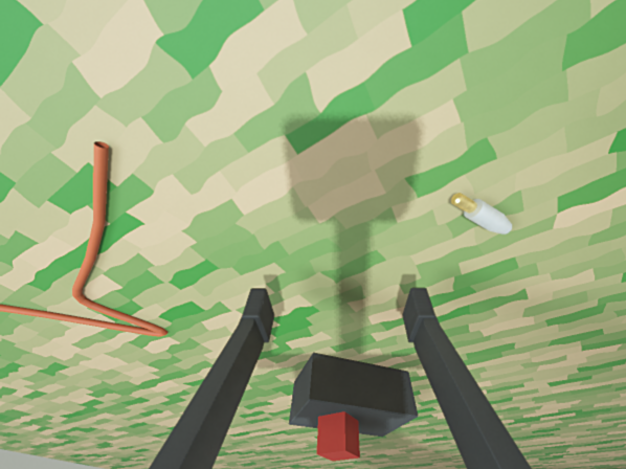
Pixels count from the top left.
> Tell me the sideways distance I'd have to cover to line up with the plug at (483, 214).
right by 2.4 in
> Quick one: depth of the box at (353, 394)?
around 7.4 in
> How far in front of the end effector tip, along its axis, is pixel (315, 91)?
around 1.0 in
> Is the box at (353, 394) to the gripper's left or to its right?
right
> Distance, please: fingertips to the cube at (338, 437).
around 4.6 in
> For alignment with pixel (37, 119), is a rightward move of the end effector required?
no
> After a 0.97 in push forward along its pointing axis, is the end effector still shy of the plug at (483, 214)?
no
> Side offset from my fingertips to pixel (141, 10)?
left by 2.4 in
